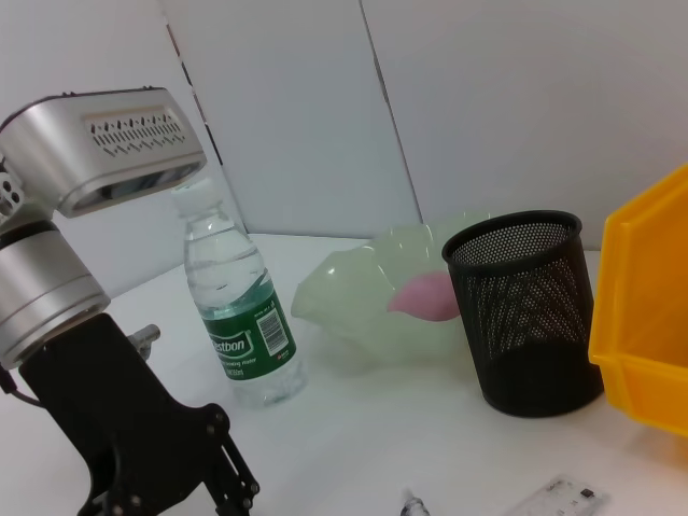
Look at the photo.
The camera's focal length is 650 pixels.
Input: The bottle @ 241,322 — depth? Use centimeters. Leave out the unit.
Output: 48
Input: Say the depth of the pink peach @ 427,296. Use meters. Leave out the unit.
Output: 0.49
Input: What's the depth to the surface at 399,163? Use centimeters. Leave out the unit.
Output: 73
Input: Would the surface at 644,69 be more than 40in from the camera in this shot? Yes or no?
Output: no
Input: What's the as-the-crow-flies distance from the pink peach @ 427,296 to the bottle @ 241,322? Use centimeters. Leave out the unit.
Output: 14
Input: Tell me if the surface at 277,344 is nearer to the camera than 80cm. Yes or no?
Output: yes
